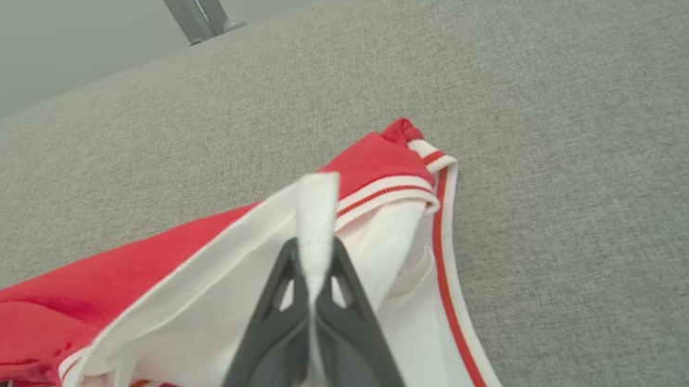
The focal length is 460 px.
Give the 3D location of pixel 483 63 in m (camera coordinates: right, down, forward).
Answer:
(0.073, -0.069, 0.256)

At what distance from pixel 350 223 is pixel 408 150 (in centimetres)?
5.1

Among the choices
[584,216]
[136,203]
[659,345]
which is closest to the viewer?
[659,345]

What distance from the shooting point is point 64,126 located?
14.15 inches

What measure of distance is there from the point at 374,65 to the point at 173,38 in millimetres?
542

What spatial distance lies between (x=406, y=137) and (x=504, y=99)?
0.197 ft

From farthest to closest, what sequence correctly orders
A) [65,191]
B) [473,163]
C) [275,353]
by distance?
[65,191] → [473,163] → [275,353]

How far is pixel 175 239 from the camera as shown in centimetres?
20.5

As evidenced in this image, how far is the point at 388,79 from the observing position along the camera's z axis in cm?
26.8

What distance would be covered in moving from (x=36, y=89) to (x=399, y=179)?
2.738 feet

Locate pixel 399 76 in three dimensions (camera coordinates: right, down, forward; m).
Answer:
(0.030, -0.066, 0.268)

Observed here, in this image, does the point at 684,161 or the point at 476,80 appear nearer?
the point at 684,161

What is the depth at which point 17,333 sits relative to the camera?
0.623 feet

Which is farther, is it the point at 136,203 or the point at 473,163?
the point at 136,203

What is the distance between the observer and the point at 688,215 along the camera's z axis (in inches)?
6.86

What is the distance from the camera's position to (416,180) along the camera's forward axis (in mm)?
161

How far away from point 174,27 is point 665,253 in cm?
70.4

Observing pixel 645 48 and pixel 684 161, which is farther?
pixel 645 48

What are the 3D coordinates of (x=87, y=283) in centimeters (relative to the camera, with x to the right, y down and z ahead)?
(-11.9, 4.2, 20.2)

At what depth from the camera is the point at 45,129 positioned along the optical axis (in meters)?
0.371

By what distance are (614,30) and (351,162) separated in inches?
6.46

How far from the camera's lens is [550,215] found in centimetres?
18.7

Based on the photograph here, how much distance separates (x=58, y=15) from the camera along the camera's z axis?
2.182 ft
